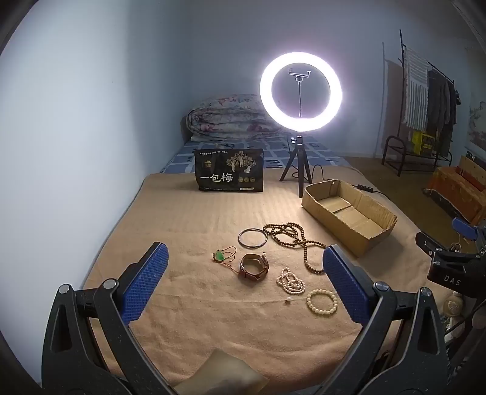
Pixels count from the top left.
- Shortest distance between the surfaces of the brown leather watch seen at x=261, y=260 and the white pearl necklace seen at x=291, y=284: 0.9in
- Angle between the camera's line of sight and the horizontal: 32°
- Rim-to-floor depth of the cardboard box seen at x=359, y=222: 2.2in
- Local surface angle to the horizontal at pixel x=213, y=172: 77°
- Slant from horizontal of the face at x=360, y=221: 4°
